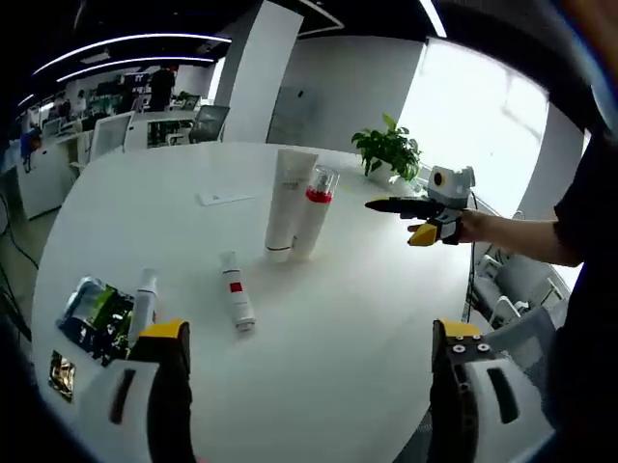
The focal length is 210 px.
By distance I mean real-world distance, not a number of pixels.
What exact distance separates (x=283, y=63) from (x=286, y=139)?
1448 millimetres

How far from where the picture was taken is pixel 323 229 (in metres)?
0.482

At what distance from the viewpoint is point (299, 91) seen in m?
2.916

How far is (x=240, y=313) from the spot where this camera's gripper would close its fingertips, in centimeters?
13.6

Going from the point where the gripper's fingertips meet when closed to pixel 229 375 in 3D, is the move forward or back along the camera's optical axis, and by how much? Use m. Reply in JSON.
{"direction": "forward", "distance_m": 0.046}

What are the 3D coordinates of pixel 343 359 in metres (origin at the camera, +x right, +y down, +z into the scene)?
(0.040, 0.168, 0.228)

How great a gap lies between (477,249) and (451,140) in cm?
128.7

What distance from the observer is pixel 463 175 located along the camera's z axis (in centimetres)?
25.6

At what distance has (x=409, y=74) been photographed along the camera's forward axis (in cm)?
178.3

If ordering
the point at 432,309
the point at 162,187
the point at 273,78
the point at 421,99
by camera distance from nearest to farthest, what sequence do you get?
the point at 432,309, the point at 162,187, the point at 421,99, the point at 273,78

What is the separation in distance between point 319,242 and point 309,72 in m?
3.538

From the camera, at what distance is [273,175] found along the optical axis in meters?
0.692

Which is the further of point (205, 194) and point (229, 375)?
point (205, 194)

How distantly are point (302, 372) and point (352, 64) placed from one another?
3354 mm

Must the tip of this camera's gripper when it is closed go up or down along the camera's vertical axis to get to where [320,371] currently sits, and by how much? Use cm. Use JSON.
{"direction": "down", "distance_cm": 12.1}

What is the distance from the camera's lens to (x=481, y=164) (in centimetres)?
160.6

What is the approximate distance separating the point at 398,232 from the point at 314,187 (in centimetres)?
39.9

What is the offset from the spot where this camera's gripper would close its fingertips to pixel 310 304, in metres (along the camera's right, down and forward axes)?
(-0.001, 0.059, 0.170)

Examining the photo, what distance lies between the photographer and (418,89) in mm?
1823

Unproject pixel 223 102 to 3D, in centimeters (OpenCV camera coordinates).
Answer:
(-123.6, -178.8, 221.5)

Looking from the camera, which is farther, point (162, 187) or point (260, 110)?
point (260, 110)

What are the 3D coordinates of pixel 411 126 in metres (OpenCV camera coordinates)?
(1.231, -1.302, 2.073)

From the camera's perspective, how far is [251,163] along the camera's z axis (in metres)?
0.741

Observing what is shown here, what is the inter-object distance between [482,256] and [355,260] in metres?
2.244

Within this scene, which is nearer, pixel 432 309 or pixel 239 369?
pixel 239 369

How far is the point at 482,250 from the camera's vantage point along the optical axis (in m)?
1.697

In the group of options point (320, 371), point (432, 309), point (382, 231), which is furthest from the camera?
point (382, 231)
